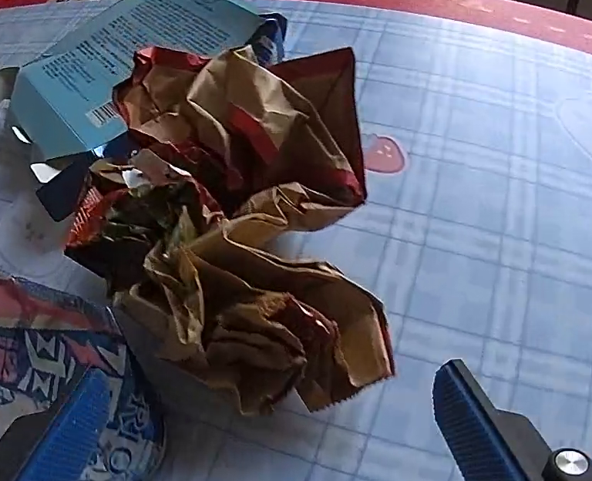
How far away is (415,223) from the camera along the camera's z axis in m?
0.211

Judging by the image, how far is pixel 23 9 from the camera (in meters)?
0.390

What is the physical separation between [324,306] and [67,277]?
5.36 inches

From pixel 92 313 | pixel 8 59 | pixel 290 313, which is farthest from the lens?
pixel 8 59

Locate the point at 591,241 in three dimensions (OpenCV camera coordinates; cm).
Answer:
(14.1, 0.1, 19.4)

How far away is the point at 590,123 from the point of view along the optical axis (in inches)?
9.08

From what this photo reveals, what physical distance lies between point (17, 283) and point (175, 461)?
10.2 centimetres

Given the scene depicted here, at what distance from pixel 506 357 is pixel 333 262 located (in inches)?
3.33

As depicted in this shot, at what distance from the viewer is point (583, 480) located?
0.064 m

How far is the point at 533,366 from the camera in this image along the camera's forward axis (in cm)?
17.0

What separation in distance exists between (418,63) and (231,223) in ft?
0.609

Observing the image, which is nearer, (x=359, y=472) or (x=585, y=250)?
(x=359, y=472)

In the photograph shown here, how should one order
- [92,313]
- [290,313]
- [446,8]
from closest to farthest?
[290,313], [92,313], [446,8]

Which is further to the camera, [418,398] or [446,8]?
[446,8]

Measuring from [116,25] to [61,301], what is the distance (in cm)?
20.3

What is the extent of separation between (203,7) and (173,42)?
0.111ft

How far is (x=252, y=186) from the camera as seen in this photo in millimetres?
184

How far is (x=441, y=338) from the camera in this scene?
0.597 ft

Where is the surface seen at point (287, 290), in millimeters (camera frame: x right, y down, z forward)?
(-3, 16, 151)

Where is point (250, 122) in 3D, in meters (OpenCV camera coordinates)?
(-0.018, -0.046, 0.181)

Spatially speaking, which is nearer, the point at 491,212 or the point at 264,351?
the point at 264,351

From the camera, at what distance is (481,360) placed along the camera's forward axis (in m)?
0.175

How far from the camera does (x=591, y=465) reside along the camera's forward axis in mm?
67
